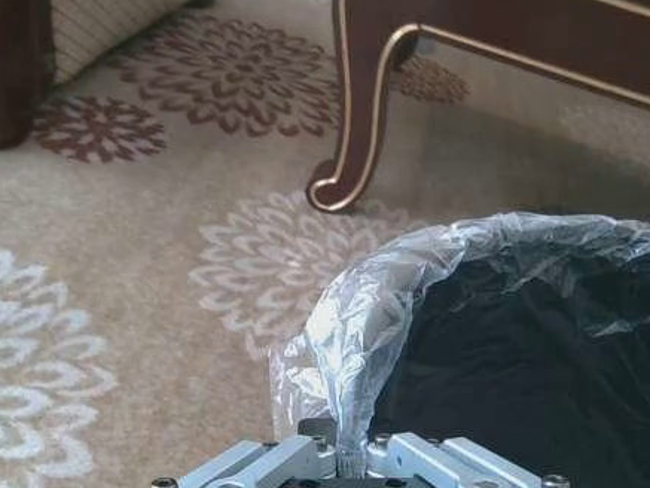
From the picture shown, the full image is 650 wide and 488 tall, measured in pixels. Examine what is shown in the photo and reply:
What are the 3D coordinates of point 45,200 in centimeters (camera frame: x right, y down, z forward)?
(-39.2, -6.1, 81.6)

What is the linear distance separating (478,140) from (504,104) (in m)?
0.273

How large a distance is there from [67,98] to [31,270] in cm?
44.6

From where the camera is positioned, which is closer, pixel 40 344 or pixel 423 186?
pixel 40 344

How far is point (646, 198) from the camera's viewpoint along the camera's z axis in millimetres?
1302

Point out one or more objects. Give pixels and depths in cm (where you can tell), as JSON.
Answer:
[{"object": "carved table leg", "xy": [353, 122], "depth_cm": 87.0}, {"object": "black trash bin", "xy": [576, 375]}]

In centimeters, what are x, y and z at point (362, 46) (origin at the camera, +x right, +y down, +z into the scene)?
(4.9, -26.1, 80.7)

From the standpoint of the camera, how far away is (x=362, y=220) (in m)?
0.969

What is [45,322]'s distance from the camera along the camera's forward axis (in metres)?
0.652

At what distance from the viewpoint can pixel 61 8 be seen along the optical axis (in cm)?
91.3

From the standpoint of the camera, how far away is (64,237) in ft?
2.516

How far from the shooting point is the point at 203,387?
636 mm

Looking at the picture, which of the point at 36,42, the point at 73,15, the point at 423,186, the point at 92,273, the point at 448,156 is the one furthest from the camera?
the point at 448,156

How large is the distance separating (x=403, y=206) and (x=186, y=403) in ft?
1.835

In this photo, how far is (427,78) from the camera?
154.6 cm

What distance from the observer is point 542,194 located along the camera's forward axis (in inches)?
47.28

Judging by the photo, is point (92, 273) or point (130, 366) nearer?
point (130, 366)

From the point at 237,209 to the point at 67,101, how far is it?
389 mm
